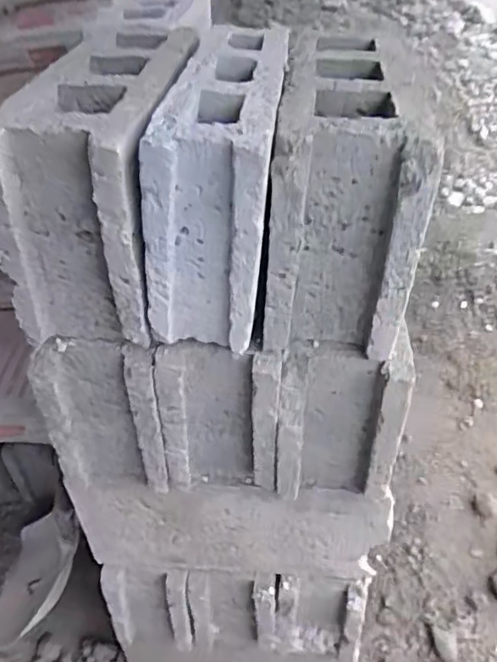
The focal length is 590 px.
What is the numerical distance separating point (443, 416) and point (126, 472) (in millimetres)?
1146

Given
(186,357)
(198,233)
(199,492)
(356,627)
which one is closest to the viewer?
(198,233)

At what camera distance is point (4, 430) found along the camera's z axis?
126.8 centimetres

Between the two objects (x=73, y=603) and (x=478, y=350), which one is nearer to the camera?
(x=73, y=603)

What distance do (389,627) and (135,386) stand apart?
0.877 m

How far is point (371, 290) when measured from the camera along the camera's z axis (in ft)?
1.740

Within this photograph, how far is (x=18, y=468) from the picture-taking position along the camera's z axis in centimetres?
133.6

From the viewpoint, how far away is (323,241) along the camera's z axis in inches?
19.83

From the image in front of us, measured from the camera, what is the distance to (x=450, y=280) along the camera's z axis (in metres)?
2.041

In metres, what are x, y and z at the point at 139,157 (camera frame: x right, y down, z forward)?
(-0.082, -0.129, 0.442)

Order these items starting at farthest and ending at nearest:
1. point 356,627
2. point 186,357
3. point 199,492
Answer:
point 356,627 > point 199,492 > point 186,357

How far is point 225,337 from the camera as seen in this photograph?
1.815 feet

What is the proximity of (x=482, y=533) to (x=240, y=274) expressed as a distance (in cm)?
111.2

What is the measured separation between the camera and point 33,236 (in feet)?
1.678

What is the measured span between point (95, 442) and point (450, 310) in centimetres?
160.2

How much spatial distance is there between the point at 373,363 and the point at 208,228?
0.671 feet

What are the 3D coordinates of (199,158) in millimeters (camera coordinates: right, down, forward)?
(-36, -125, 432)

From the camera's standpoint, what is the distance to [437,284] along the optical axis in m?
2.054

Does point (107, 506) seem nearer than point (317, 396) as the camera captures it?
No

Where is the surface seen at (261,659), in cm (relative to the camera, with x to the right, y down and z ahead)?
(2.1, 54.5, 96.7)

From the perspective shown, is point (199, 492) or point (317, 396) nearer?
point (317, 396)

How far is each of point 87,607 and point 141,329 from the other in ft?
2.748

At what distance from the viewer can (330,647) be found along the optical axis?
2.922ft
